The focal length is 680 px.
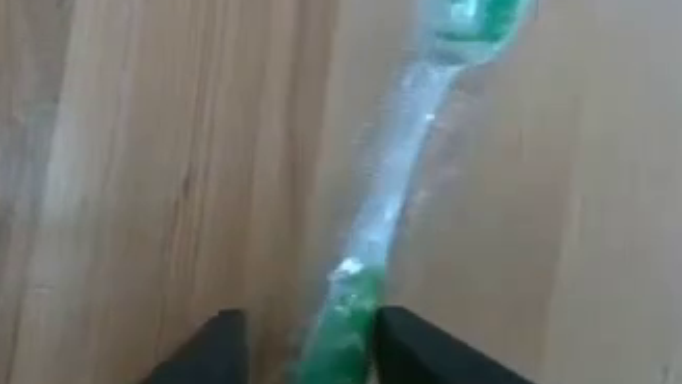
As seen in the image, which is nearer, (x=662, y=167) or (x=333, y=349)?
(x=333, y=349)

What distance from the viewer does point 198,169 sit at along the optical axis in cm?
10.5

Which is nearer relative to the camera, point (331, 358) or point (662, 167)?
point (331, 358)

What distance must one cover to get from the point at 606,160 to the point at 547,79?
17mm

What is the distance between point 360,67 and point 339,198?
0.85 inches

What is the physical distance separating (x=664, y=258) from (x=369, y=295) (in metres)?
0.053

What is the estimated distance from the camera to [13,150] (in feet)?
0.329

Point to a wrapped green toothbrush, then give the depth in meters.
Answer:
(385, 187), 0.110 meters

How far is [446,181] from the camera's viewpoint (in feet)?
0.368

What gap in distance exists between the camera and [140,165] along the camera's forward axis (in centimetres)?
10.4

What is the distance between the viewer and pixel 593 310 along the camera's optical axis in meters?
0.119

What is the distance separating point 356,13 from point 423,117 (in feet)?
0.066

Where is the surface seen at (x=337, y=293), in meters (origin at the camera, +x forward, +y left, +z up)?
(0.105, 0.001, -0.016)

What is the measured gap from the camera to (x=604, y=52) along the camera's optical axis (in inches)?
4.81

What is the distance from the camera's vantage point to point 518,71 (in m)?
0.117

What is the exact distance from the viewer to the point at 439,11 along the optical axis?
113 millimetres

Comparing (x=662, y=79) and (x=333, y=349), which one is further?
(x=662, y=79)

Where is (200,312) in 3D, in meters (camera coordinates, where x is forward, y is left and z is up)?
(0.103, 0.022, -0.019)
